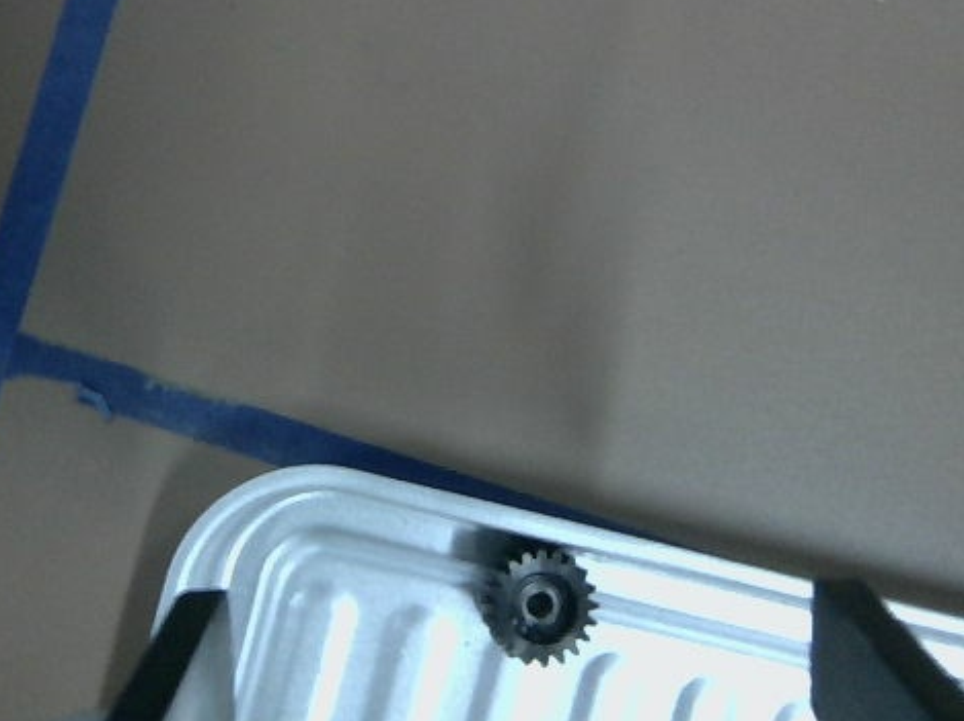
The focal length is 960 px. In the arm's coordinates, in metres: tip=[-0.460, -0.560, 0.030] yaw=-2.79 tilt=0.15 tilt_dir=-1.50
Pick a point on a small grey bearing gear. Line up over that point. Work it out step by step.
Small grey bearing gear: at (537, 602)
Spot straight below the gripper: (499, 560)
Error right in the picture ≈ 0.007 m
Error up in the picture ≈ -0.009 m
Picture right, in the arm's axes = (cos(yaw), sin(yaw)) = (cos(-2.79), sin(-2.79)) = (-0.939, -0.344)
Picture up, in the arm's axes = (-sin(yaw), cos(yaw)) = (0.344, -0.939)
Move = error right × picture right + error up × picture up = 0.007 × (-0.939, -0.344) + (-0.009) × (0.344, -0.939) = (-0.010, 0.006) m
Target = tip + move = (-0.460, -0.560) + (-0.010, 0.006) = (-0.470, -0.554) m
Length of the move = √((-0.010)² + 0.006²) = 0.012 m
Lined up before moving (within 0.02 m)? 0.012 < 0.02, so yes
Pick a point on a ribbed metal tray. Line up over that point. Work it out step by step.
Ribbed metal tray: at (360, 652)
Spot straight below the gripper: (499, 560)
Error right in the picture ≈ -0.028 m
Error up in the picture ≈ -0.019 m
Picture right, in the arm's axes = (cos(yaw), sin(yaw)) = (cos(-2.79), sin(-2.79)) = (-0.939, -0.344)
Picture up, in the arm's axes = (-sin(yaw), cos(yaw)) = (0.344, -0.939)
Move = error right × picture right + error up × picture up = -0.028 × (-0.939, -0.344) + (-0.019) × (0.344, -0.939) = (0.020, 0.027) m
Target = tip + move = (-0.460, -0.560) + (0.020, 0.027) = (-0.440, -0.533) m
Length of the move = √(0.020² + 0.027²) = 0.034 m
Lined up before moving (within 0.02 m)? 0.034 ≥ 0.02, so no
